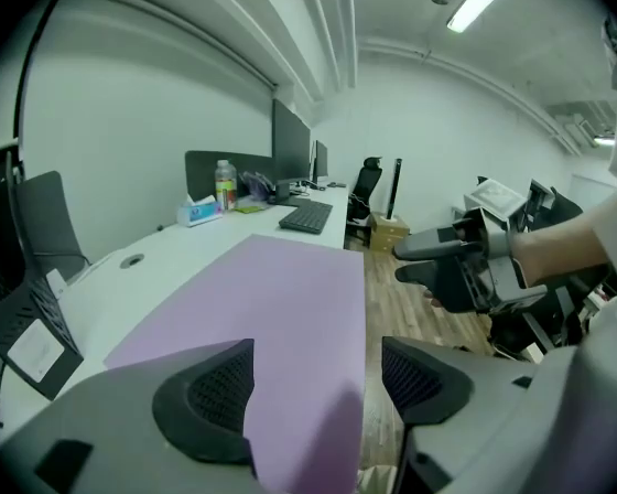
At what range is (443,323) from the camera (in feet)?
3.280

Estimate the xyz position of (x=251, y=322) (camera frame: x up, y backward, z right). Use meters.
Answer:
(-0.075, -0.153, -0.058)

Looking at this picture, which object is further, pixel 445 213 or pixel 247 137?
pixel 445 213

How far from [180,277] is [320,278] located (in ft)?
0.848

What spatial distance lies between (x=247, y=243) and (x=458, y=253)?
336mm

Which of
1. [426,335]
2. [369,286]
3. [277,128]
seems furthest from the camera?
[369,286]

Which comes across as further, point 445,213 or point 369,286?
point 445,213

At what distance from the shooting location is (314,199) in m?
1.026

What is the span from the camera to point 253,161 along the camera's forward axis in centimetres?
89.9

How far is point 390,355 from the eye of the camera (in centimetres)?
6.9

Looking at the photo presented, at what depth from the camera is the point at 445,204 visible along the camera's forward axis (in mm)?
2153

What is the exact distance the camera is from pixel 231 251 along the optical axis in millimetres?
281

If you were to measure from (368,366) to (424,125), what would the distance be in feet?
9.927

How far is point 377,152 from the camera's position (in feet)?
7.054

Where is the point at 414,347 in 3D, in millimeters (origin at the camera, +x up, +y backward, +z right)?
(-45, -57, 47)

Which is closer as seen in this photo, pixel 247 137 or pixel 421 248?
pixel 421 248

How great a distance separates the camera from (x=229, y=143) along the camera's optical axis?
1.017 m

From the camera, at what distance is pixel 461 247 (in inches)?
5.69

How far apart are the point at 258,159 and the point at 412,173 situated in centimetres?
228.0

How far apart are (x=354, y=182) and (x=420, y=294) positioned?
1817 millimetres

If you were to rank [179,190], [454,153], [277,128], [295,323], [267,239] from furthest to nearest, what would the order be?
[454,153] > [179,190] > [277,128] > [267,239] > [295,323]

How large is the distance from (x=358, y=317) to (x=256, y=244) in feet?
0.749

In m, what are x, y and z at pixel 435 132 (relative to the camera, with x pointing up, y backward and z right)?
(1.744, -1.811, 1.842)
